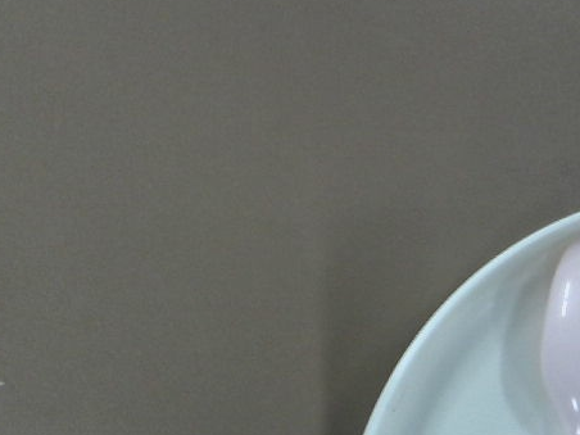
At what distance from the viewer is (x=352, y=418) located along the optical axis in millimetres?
169

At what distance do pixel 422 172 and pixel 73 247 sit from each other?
0.334 feet

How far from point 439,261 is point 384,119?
0.145ft

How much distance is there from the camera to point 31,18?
0.173 meters

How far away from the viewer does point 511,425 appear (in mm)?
166

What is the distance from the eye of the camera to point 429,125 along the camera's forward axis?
0.568 feet

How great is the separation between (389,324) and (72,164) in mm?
101

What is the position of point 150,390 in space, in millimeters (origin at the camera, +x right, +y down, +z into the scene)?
(-39, 48, 169)

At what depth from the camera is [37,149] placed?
17.1 centimetres

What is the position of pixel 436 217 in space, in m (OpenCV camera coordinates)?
(0.043, 0.000, 0.172)

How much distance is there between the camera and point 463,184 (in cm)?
17.3

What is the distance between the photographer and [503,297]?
16.4cm

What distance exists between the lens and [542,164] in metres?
0.173

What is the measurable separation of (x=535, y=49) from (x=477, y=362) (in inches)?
3.70

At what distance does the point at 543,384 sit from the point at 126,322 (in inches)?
4.65

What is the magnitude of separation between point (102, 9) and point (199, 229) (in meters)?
0.070

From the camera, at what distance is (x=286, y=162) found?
0.172 metres

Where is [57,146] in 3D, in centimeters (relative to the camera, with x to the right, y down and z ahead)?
(-6.6, -2.0, 17.1)
